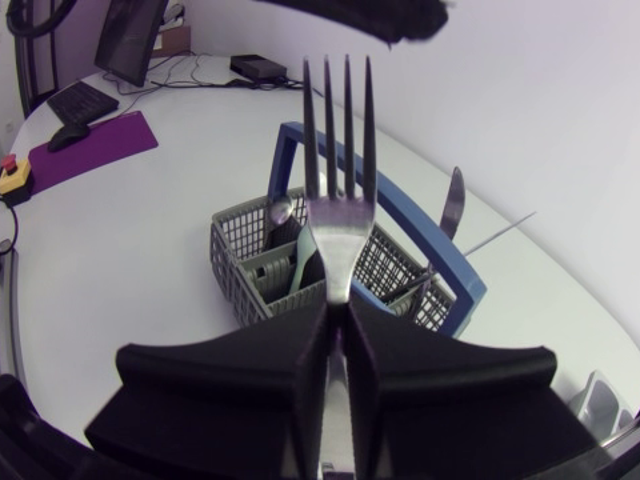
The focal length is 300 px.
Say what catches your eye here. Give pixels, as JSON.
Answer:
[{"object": "silver metal fork", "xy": [336, 200]}, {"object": "grey mesh cutlery basket", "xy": [240, 260]}]

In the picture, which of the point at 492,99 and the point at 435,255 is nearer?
the point at 435,255

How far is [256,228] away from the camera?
328mm

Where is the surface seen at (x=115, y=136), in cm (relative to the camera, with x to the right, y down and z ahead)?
(-49.1, -23.5, 56.9)

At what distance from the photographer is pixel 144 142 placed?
56.7 cm

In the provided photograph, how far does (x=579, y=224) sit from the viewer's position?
1.507ft

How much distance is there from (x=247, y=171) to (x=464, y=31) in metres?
0.557

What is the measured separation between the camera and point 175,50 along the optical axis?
5.423ft

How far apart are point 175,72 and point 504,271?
1230 millimetres

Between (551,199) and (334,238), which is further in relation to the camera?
(551,199)

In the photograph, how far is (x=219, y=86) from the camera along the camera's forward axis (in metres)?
0.850

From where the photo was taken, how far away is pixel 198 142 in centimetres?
59.5

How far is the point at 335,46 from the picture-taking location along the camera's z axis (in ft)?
2.592

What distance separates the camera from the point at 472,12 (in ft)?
1.481

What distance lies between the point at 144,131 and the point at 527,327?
86.6 centimetres

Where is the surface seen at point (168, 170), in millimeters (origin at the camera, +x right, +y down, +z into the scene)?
(-288, -128, 511)

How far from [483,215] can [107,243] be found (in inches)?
27.43
